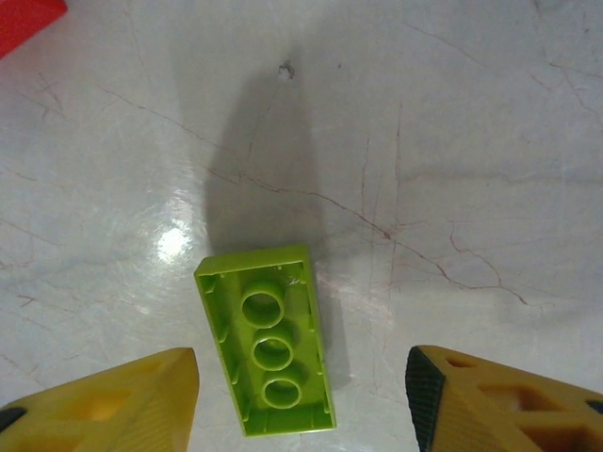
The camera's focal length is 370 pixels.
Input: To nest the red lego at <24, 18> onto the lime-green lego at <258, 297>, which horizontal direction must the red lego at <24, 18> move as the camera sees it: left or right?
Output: Right
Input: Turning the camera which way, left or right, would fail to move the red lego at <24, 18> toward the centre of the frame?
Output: Right
